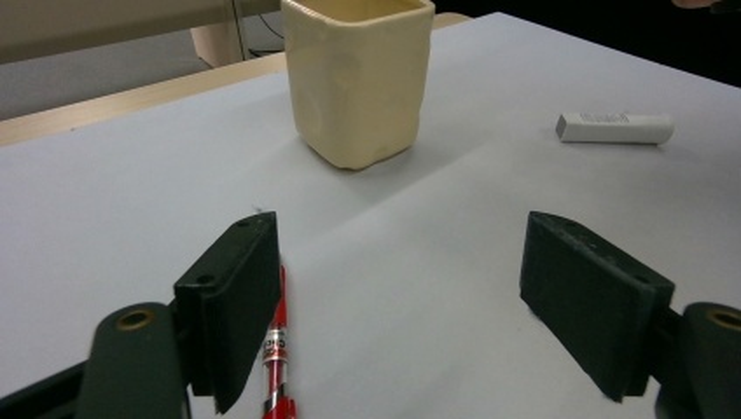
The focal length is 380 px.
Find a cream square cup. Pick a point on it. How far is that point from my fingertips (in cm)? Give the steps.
Where the fingertips would meet: pixel (402, 235), depth ≈ 11.4 cm
Cream square cup: pixel (355, 39), depth ≈ 21.8 cm
Forward = object depth - fingertip depth = 21.8 - 11.4 = 10.4 cm
Right of the fingertips ≈ -1.8 cm
Down from the fingertips ≈ -10.6 cm
Straight-line distance = √(forward² + right² + down²) = √(10.4² + (-1.8)² + (-10.6)²) = 15.0 cm
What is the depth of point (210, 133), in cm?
33.0
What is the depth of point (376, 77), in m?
0.240
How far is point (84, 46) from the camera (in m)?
1.312
